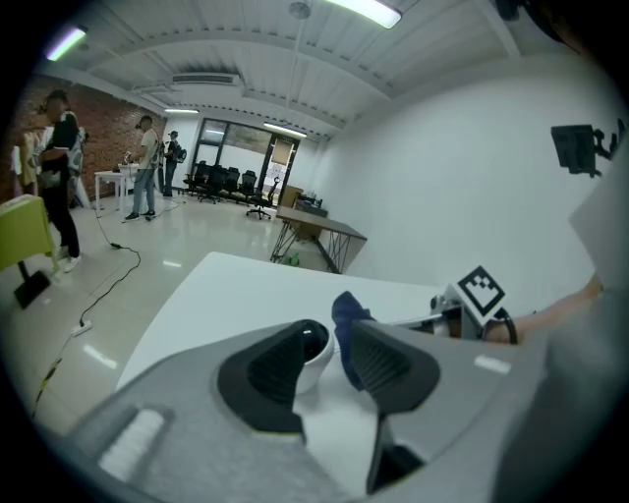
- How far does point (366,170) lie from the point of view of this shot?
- 1.93 m.
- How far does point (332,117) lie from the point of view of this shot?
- 2.86 m.
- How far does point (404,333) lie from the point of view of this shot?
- 0.07 m.
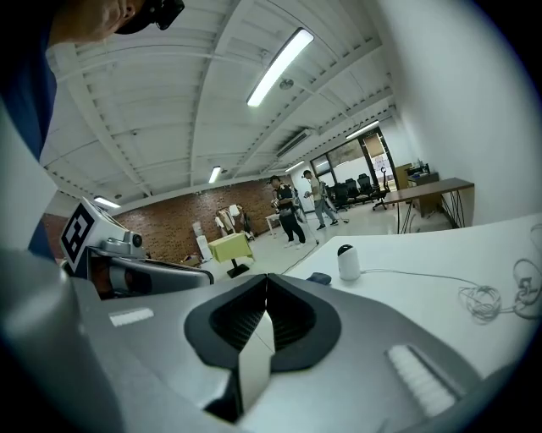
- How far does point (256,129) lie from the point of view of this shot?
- 2.81 m.
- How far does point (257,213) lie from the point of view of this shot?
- 5.59 m.
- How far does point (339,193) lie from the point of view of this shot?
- 4.98 m.
